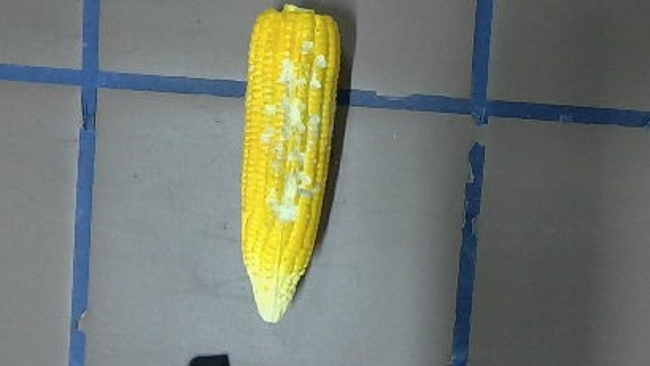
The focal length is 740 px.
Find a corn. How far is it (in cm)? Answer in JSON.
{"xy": [296, 42], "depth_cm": 39.9}
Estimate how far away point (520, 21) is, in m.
0.44
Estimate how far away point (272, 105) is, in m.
0.40
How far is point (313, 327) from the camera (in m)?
0.46
